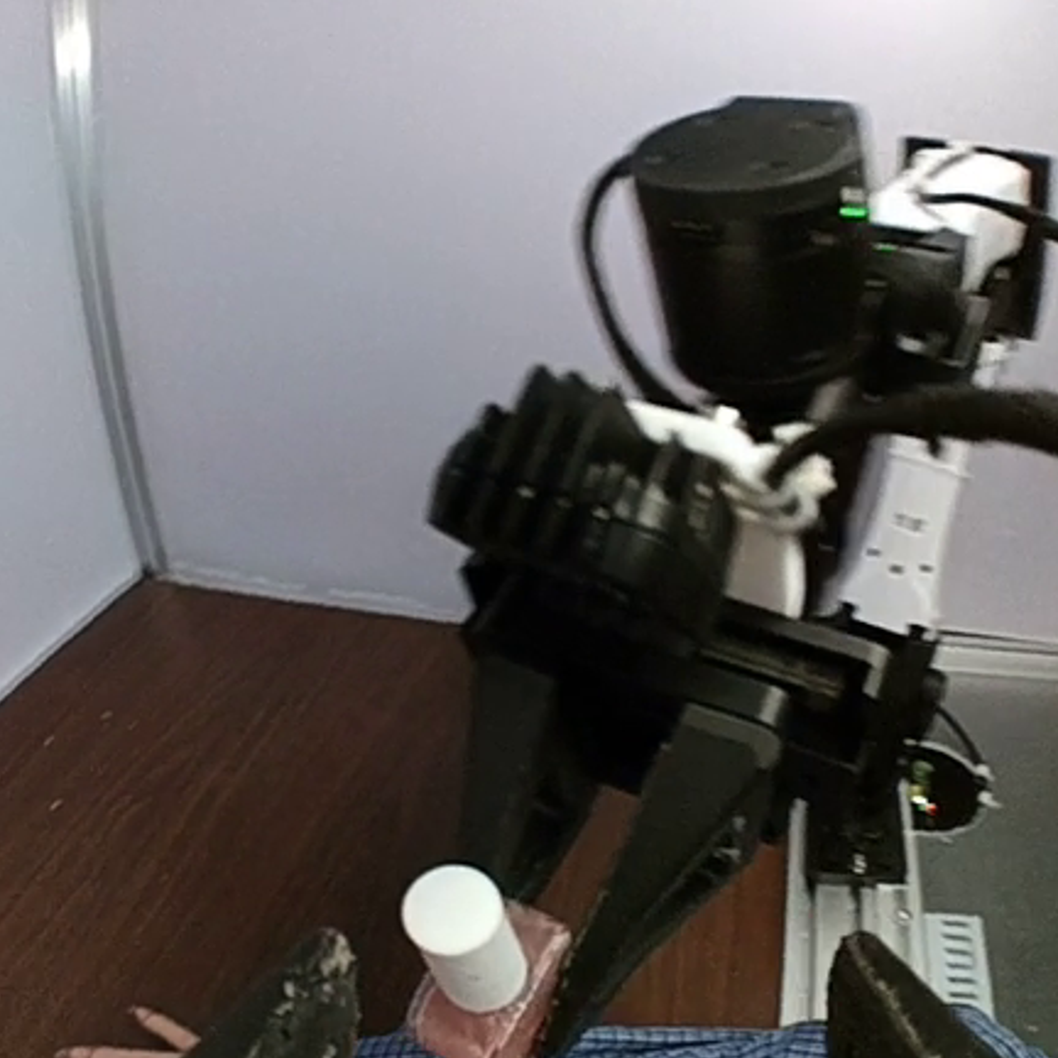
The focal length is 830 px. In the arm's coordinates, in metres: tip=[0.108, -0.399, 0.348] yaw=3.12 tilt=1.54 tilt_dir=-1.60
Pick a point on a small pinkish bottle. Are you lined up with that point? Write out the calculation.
Small pinkish bottle: pixel (495, 953)
Going straight down, the gripper lands: below the picture
Offset right in the picture ≈ -0.015 m
Offset up in the picture ≈ 0.019 m
Picture right, in the arm's axes = (cos(yaw), sin(yaw)) = (cos(3.12), sin(3.12)) = (-1.000, 0.022)
Picture up, in the arm's axes = (-sin(yaw), cos(yaw)) = (-0.022, -1.000)
Move = offset right · picture right + offset up · picture up = -0.015 · (-1.000, 0.022) + 0.019 · (-0.022, -1.000) = (0.015, -0.019) m
Goal = tip + move = (0.108, -0.399) + (0.015, -0.019) = (0.123, -0.418) m
Length of the move = √(0.015² + (-0.019)²) = 0.024 m
Lined up (within 0.02 m)? 0.024 ≥ 0.02, so no
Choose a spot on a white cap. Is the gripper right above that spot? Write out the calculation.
White cap: pixel (456, 924)
Going straight down, the gripper lands: below the picture
Offset right in the picture ≈ -0.020 m
Offset up in the picture ≈ 0.019 m
Picture right, in the arm's axes = (cos(yaw), sin(yaw)) = (cos(3.12), sin(3.12)) = (-1.000, 0.022)
Picture up, in the arm's axes = (-sin(yaw), cos(yaw)) = (-0.022, -1.000)
Move = offset right · picture right + offset up · picture up = -0.020 · (-1.000, 0.022) + 0.019 · (-0.022, -1.000) = (0.020, -0.019) m
Goal = tip + move = (0.108, -0.399) + (0.020, -0.019) = (0.128, -0.418) m
Length of the move = √(0.020² + (-0.019)²) = 0.028 m
Lined up (within 0.02 m)? 0.028 ≥ 0.02, so no
